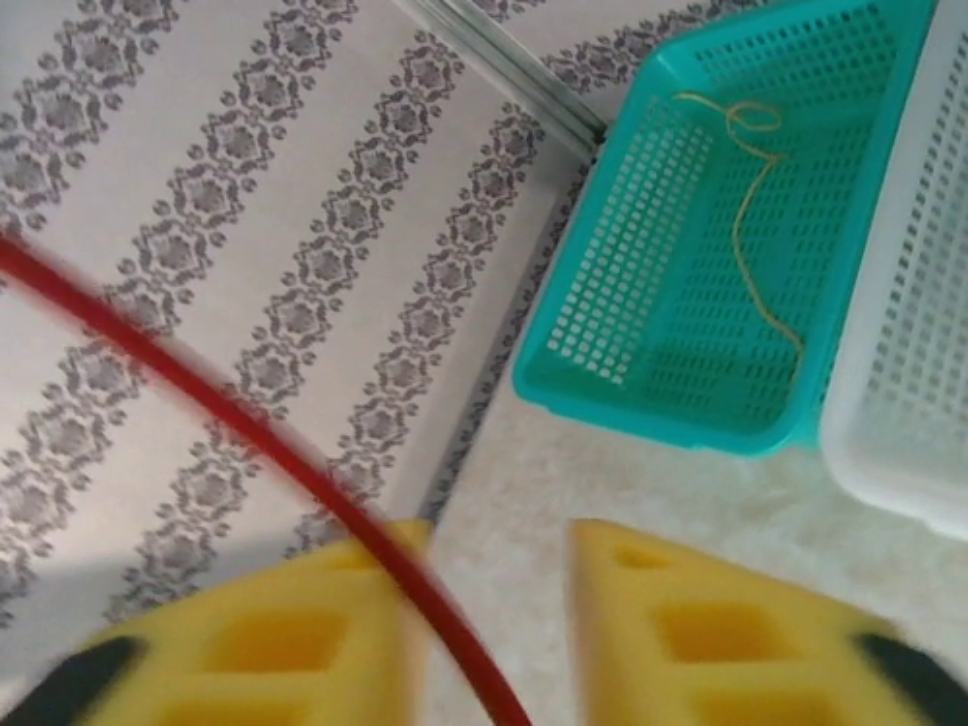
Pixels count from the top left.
what sideways move puts the gripper in line with the white basket at column 967, row 415?
Answer:
right: 10.4 inches
What is the depth gap between the gripper fingertips and the white basket at column 967, row 415, along the approach direction only?
Answer:
10.9 inches
